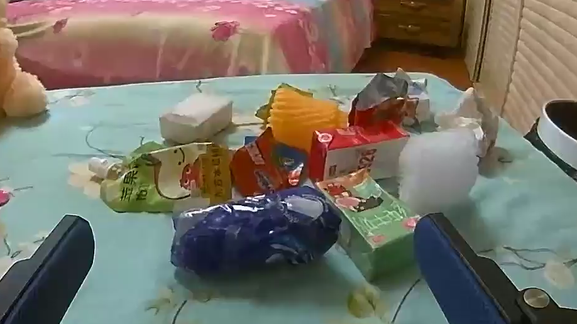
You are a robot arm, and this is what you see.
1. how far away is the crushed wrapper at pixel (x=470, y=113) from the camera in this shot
approximately 0.395 metres
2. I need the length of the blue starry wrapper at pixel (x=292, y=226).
approximately 0.114 metres
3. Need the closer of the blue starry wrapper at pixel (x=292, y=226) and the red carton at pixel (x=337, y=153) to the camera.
the blue starry wrapper
